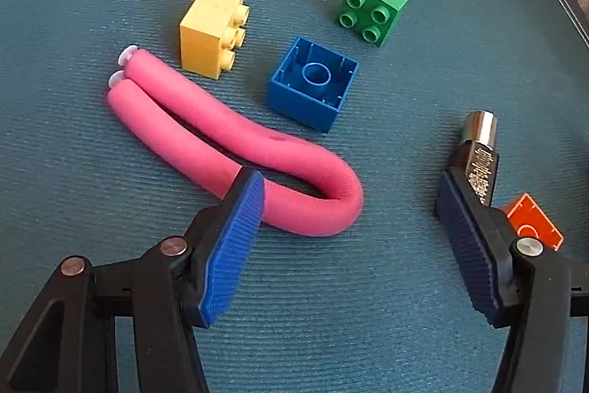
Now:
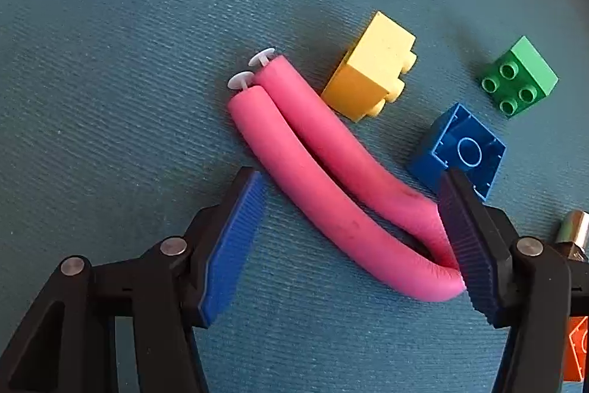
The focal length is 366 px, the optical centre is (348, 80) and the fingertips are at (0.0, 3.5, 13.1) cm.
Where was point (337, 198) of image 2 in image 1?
[208, 154]
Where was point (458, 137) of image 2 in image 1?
[303, 64]
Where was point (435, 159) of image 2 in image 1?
[282, 87]
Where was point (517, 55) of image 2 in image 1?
out of view
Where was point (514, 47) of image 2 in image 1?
out of view
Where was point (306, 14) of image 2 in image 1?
[170, 7]
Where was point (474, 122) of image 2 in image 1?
[319, 49]
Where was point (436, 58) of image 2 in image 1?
[298, 13]
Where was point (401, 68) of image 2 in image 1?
[230, 18]
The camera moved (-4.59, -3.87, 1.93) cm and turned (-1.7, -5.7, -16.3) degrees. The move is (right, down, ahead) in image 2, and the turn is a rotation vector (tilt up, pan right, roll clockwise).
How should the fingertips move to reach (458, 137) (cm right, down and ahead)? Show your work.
Match in image 1: (303, 64)
Lens distortion: small
Corrected for the turn = (303, 64) rotated by (1.7, 5.7, 16.3) degrees = (347, 47)
Shift in x = 347 - 458 = -111 px
Pixels from centre = 347 - 348 = -1 px
Depth = (focal length * move right - pixels from centre * move ahead) / shift = (366 * (-4.59) - (-1) * 1.93) / (-111) = (-1679.94 - (-1.93)) / (-111) = -1678.01 / (-111) = 15.1 cm
Right of the camera: about 4.7 cm
Down from the camera: about 2.5 cm
Offset = (right, down, depth) - fingertips = (4.7, 2.5, 15.1) - (0.0, 3.5, 13.1) = (4.7, -1.0, 2.0) cm
Between the fingers? no
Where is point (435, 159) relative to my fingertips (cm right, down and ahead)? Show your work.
Match in image 1: (282, 87)
Lens distortion: small
Corrected for the turn = (282, 87) rotated by (1.7, 5.7, 16.3) degrees = (321, 63)
Shift in x = 321 - 435 = -114 px
Pixels from centre = 321 - 348 = -27 px
Depth = (focal length * move right - pixels from centre * move ahead) / shift = (366 * (-4.59) - (-27) * 1.93) / (-114) = (-1679.94 - (-52.11)) / (-114) = -1627.83 / (-114) = 14.3 cm
Right of the camera: about 3.5 cm
Down from the camera: about 3.2 cm
Offset = (right, down, depth) - fingertips = (3.5, 3.2, 14.3) - (0.0, 3.5, 13.1) = (3.5, -0.3, 1.2) cm
Between the fingers? maybe
